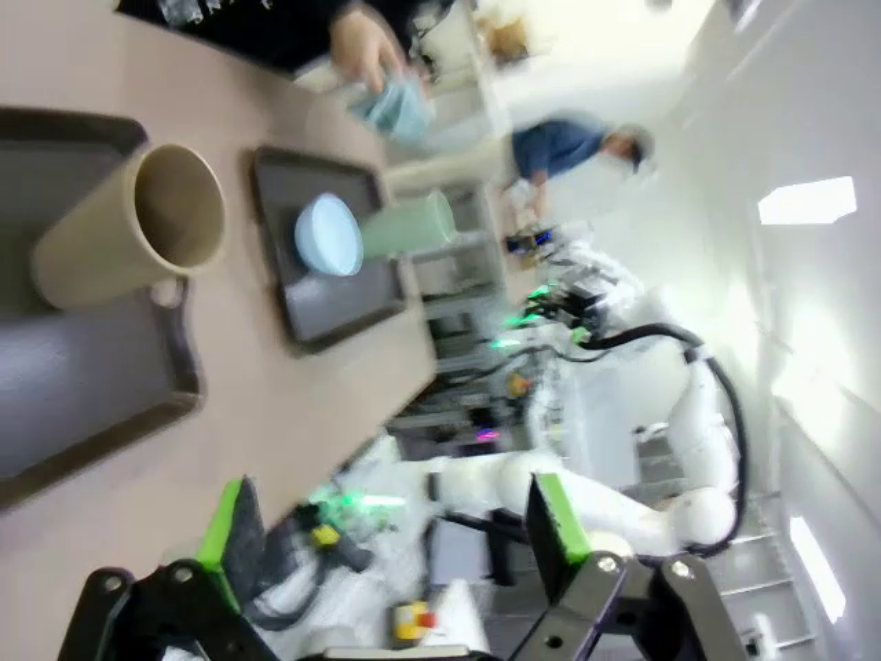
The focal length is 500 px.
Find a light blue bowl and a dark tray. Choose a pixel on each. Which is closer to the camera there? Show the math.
Light blue bowl: at (325, 230), depth ≈ 64.6 cm
Dark tray: at (97, 378), depth ≈ 35.0 cm
Comparison: 35.0 < 64.6
Answer: dark tray
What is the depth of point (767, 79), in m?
2.108
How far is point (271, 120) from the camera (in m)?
0.655
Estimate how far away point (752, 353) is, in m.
3.478
